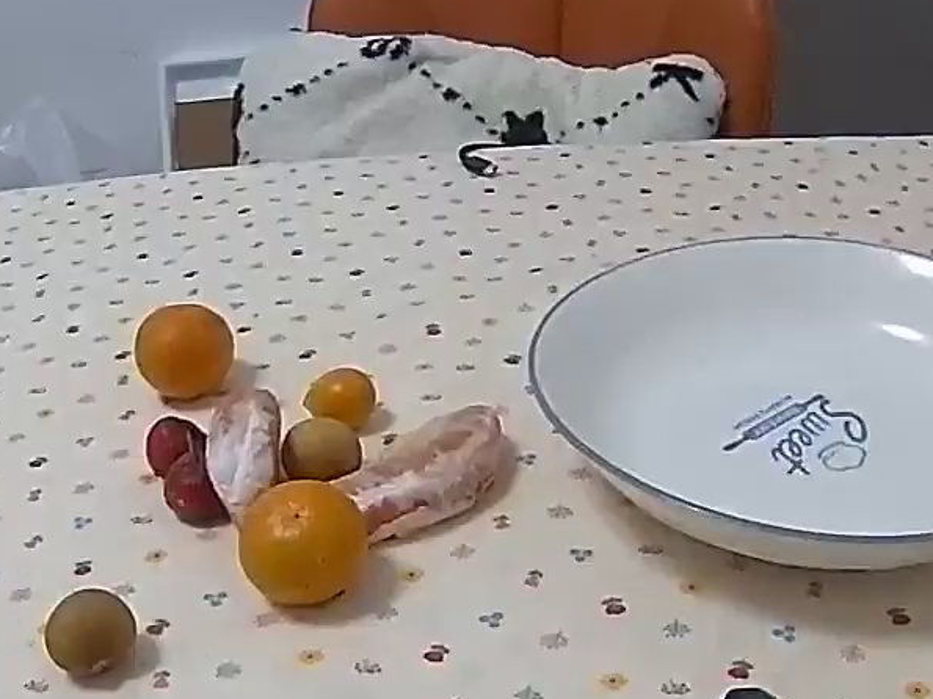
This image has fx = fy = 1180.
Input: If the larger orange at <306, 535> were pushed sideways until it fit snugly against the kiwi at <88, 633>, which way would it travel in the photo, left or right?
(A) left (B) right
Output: A
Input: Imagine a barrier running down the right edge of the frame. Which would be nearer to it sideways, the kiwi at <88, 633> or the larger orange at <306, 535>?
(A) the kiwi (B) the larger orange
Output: B
